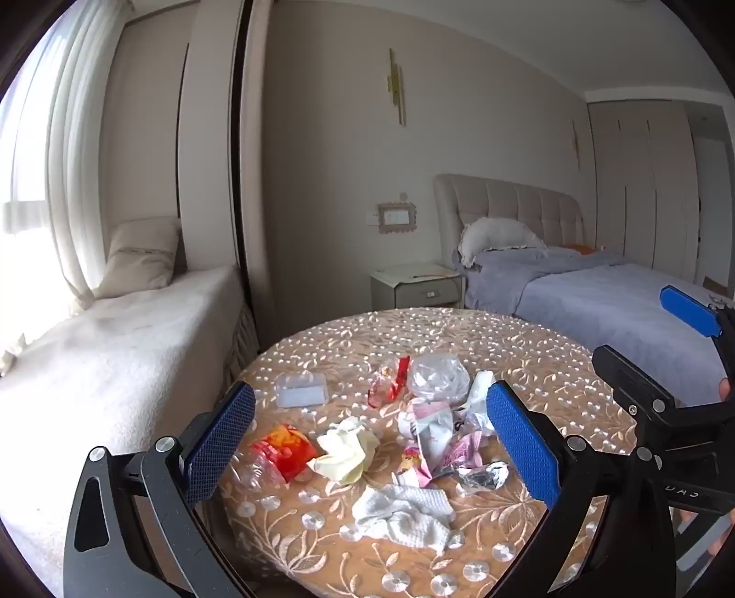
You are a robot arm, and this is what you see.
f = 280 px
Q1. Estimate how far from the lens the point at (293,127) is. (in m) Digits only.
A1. 1.36

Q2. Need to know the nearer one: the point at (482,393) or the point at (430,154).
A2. point at (482,393)

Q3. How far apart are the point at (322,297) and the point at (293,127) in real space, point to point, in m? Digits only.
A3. 1.06

